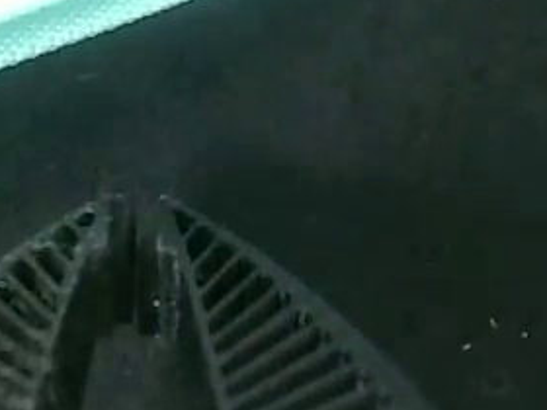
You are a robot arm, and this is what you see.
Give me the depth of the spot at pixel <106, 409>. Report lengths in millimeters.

155 millimeters

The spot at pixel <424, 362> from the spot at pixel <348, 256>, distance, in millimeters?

22 millimeters

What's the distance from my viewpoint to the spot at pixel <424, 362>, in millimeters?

157 millimeters

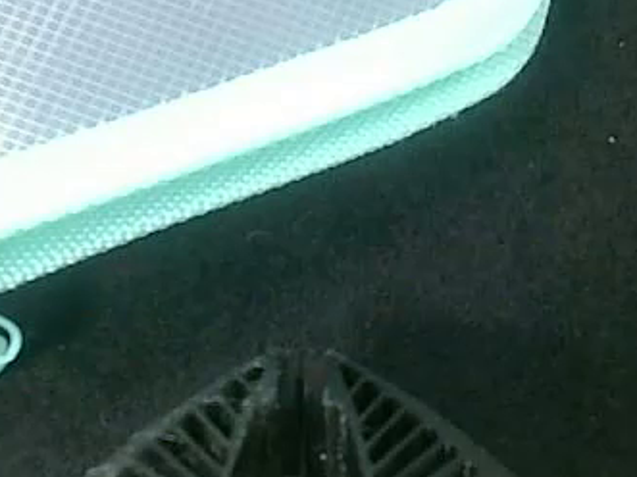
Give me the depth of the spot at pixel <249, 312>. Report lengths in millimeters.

171 millimeters

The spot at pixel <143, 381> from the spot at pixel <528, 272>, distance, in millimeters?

78 millimeters

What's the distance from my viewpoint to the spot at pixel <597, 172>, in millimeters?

169 millimeters

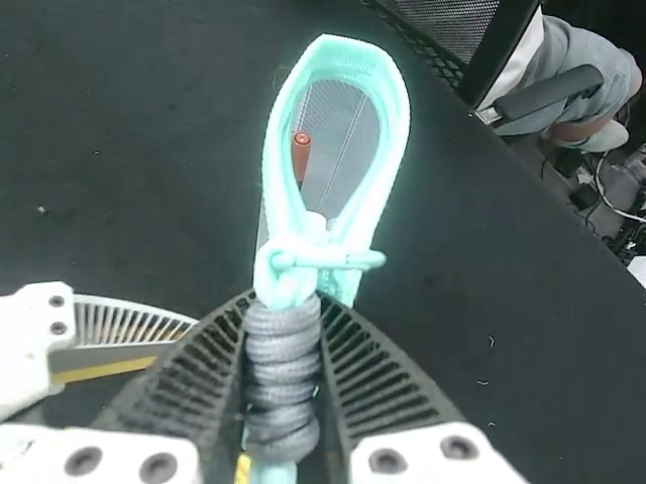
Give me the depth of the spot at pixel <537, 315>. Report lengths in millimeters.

399 millimeters

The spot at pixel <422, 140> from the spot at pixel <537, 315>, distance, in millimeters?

192 millimeters

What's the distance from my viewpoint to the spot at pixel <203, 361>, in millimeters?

100 millimeters

